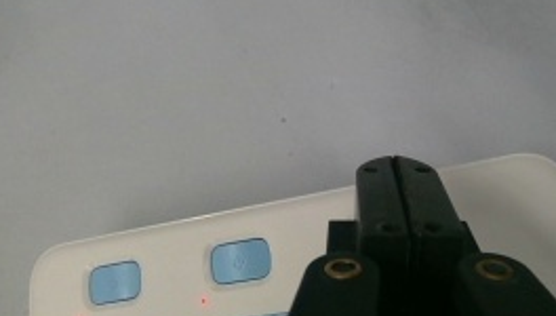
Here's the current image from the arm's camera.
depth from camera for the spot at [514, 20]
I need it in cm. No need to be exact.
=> 15 centimeters
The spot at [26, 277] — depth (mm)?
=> 199 millimeters
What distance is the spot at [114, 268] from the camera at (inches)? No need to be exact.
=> 6 inches
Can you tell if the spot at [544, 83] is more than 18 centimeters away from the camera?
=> Nope
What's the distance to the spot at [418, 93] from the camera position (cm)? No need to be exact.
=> 15 centimeters
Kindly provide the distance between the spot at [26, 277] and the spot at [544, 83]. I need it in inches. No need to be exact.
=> 8 inches
